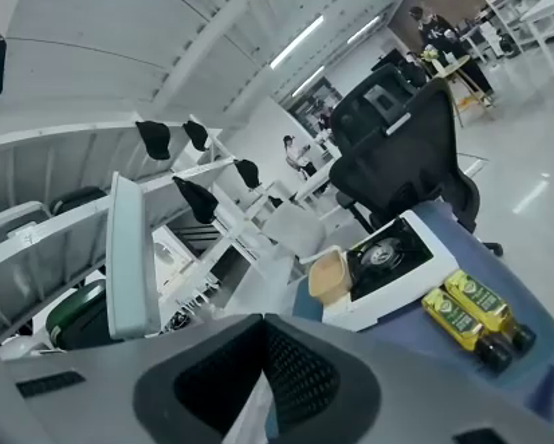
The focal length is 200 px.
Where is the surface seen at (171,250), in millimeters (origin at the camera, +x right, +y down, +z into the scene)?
(-2042, 555, 3602)

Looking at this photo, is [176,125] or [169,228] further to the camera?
[169,228]

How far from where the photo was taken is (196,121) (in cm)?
155.7

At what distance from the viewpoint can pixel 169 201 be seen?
1218 millimetres

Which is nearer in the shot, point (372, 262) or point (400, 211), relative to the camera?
point (372, 262)

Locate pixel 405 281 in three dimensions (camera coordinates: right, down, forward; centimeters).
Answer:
(27.8, 12.8, 39.1)

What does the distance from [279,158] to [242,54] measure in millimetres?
2497

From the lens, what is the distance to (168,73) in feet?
6.272

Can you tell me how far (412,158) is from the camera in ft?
2.080

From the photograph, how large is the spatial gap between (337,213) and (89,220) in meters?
1.600

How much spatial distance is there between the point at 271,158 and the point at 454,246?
4.656m

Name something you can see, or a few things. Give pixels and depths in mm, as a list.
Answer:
- stove (388, 260): 474 mm

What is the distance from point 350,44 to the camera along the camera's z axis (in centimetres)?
402.4

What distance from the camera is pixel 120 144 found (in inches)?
38.28

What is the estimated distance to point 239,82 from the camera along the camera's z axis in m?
3.319

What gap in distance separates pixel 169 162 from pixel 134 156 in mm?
551

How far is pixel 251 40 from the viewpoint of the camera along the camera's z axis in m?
2.409

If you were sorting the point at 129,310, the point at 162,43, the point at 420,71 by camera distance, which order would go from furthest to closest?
the point at 420,71, the point at 162,43, the point at 129,310
